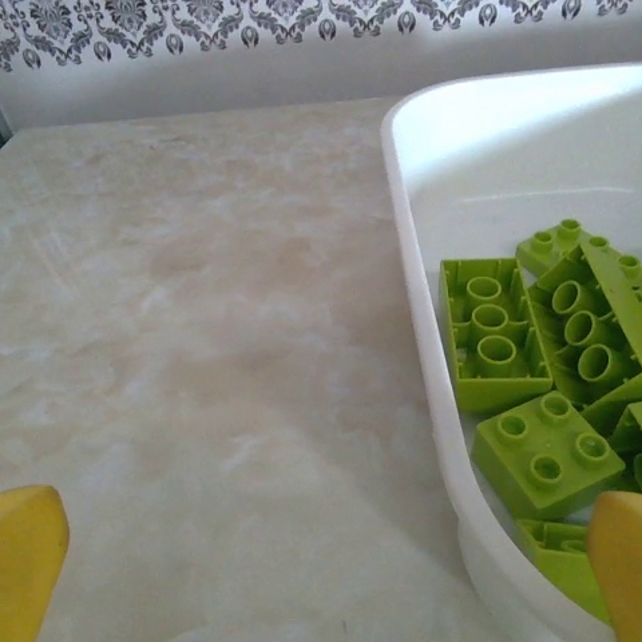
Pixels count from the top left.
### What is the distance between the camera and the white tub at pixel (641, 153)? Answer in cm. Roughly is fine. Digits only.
24

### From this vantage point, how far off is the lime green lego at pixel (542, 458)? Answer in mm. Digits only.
155

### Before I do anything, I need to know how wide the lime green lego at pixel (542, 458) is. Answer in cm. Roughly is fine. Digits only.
4

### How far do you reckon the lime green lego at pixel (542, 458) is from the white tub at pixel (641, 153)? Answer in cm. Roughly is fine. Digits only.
17

